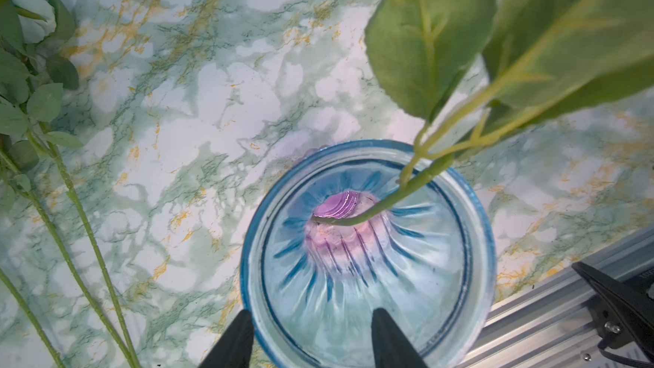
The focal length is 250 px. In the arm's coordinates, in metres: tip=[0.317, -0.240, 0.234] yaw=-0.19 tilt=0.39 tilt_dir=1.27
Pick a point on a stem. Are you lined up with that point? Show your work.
Stem: at (13, 291)
Spot straight below the gripper: (299, 208)
Gap right in the image ≈ -0.346 m
Gap up in the image ≈ -0.090 m
Image right, in the arm's axes = (cos(yaw), sin(yaw)) = (cos(-0.19), sin(-0.19)) = (0.982, -0.189)
Image up, in the arm's axes = (-sin(yaw), cos(yaw)) = (0.189, 0.982)
Move = gap right · image right + gap up · image up = -0.346 · (0.982, -0.189) + (-0.090) · (0.189, 0.982) = (-0.357, -0.023) m
Goal = tip + move = (0.317, -0.240) + (-0.357, -0.023) = (-0.040, -0.263) m
Distance to move = √((-0.357)² + (-0.023)²) = 0.358 m
Lined up (within 0.02 m)? 0.358 ≥ 0.02, so no
